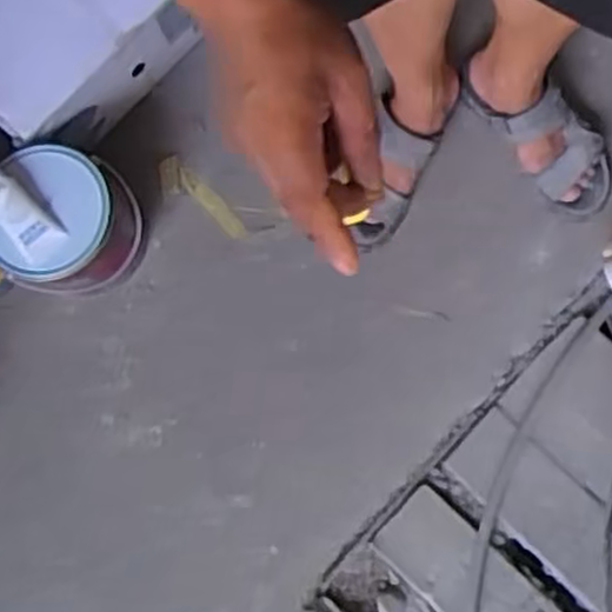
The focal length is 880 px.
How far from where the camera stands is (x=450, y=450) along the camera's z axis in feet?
3.657

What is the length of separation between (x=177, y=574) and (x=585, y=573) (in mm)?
505

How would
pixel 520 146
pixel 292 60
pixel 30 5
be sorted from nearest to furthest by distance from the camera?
pixel 292 60 → pixel 30 5 → pixel 520 146

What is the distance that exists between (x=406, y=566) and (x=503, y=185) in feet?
1.622

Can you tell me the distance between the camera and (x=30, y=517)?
110.6 centimetres

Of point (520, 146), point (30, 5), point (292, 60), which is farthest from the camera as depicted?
point (520, 146)

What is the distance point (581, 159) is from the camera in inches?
43.02

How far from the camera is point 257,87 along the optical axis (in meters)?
0.392

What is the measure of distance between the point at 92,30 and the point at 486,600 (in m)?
0.820

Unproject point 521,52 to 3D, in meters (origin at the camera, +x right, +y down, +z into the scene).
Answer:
(0.244, -0.287, 0.971)

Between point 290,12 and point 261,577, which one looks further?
point 261,577

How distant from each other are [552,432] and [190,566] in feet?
1.587

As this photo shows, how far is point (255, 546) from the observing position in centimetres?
113.5

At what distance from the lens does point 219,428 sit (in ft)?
3.791

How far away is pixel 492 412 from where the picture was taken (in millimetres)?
1116

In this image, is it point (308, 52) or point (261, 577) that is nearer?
point (308, 52)

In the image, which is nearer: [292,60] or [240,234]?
[292,60]

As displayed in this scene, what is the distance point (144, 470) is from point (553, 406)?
1.726ft

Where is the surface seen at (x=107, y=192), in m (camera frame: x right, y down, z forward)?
(-0.230, -0.132, 1.027)

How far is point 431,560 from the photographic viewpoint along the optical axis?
3.567 ft

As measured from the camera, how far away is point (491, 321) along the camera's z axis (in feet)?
3.714

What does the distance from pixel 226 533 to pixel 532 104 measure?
662 millimetres

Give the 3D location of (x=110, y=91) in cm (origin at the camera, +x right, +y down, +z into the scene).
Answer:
(-24.6, -27.0, 110.4)
